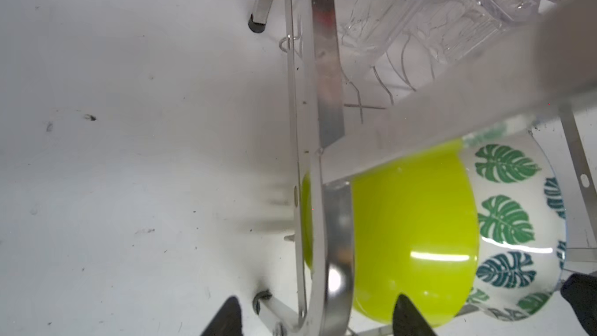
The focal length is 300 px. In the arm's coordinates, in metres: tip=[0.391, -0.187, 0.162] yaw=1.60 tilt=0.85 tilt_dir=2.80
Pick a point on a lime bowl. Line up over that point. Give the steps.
Lime bowl: pixel (411, 229)
Spot straight below the gripper: (236, 271)
Gap right in the image ~ 0.050 m
Gap up in the image ~ 0.024 m
Image right, in the arm's axes = (cos(yaw), sin(yaw)) = (cos(1.60), sin(1.60)) = (-0.029, 1.000)
Image up, in the arm's axes = (-sin(yaw), cos(yaw)) = (-1.000, -0.029)
Move = gap right * image right + gap up * image up = 0.050 * (-0.029, 1.000) + 0.024 * (-1.000, -0.029) = (-0.025, 0.049) m
New position = tip + move = (0.391, -0.187) + (-0.025, 0.049) = (0.366, -0.138) m
Distance to move = sqrt((-0.025)**2 + 0.049**2) = 0.055 m
Lined up already (within 0.02 m)? 0.055 >= 0.02, so no
